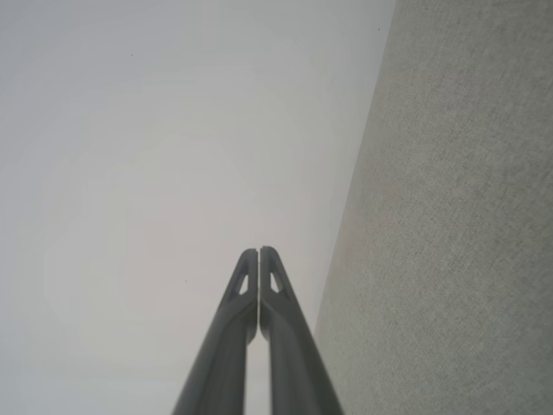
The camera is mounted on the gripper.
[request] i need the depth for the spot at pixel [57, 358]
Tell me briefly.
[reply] About 77.3 centimeters from the camera.
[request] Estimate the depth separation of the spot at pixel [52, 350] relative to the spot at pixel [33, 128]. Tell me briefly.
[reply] 27.7 centimeters.
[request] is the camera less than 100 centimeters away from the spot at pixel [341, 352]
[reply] yep
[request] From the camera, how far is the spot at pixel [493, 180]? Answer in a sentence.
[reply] It's roughly 17.0 centimeters from the lens.
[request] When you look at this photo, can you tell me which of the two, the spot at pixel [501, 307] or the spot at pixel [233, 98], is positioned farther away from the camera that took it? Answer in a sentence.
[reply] The spot at pixel [233, 98] sits farther back.
